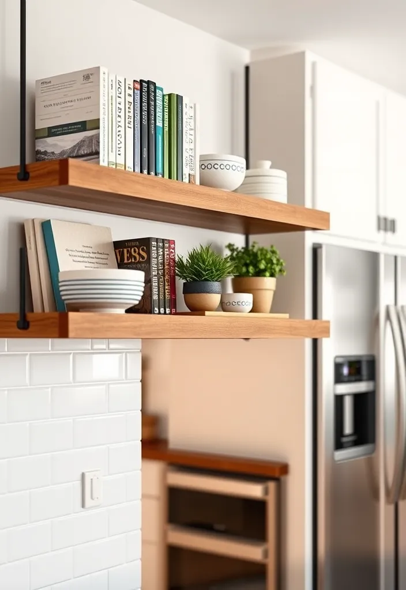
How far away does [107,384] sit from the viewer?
246 centimetres

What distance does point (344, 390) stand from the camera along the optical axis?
10.2 ft

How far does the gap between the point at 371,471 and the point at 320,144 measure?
1.26 m

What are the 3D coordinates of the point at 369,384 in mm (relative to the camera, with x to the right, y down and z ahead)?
(649, 346, 3260)

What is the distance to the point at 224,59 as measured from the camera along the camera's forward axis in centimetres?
300

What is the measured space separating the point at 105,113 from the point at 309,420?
57.5 inches

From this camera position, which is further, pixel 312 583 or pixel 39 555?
pixel 312 583

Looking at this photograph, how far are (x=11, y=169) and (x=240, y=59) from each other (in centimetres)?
138

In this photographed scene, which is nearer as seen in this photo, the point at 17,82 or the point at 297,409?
the point at 17,82

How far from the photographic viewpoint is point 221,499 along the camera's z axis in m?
3.28

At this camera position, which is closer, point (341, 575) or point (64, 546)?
point (64, 546)

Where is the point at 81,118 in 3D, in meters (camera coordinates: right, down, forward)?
(-0.30, -0.43, 2.04)

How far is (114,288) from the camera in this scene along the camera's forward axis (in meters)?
1.97

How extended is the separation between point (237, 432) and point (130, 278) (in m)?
1.38

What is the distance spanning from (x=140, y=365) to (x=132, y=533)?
51 cm

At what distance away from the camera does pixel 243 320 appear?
2.38 meters

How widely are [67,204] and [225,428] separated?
134cm

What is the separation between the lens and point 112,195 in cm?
207

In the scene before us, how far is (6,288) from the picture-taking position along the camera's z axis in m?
2.16

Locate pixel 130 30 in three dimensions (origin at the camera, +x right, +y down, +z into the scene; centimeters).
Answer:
(-22, -81, 256)

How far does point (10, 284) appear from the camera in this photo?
217cm
